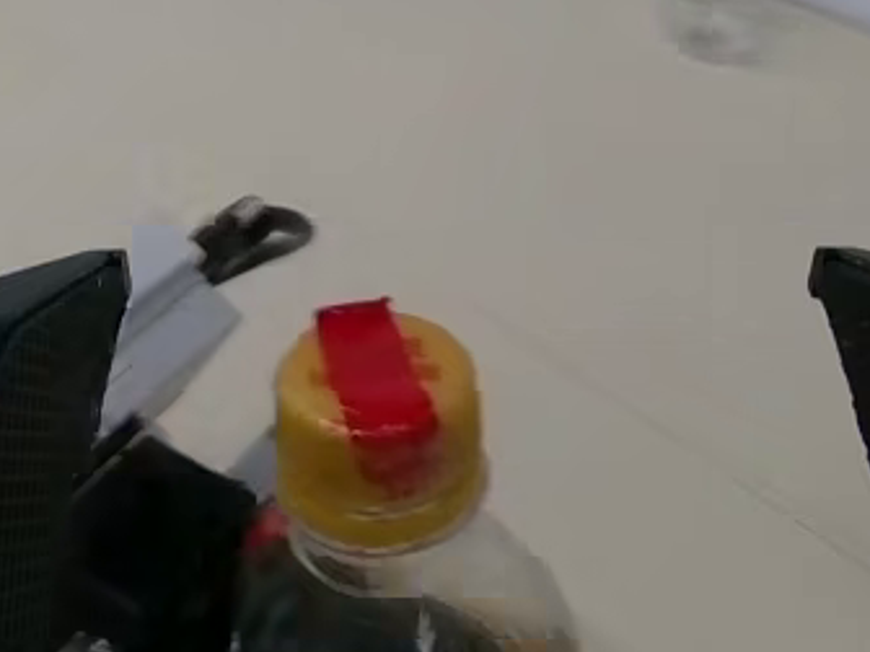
**i need the depth for the yellowish cap seen at column 376, row 420
In metres, please. No need to be exact.**
0.12 m

**is the yellowish cap seen at column 376, row 420 thinner than 0.011 m across**
Nope

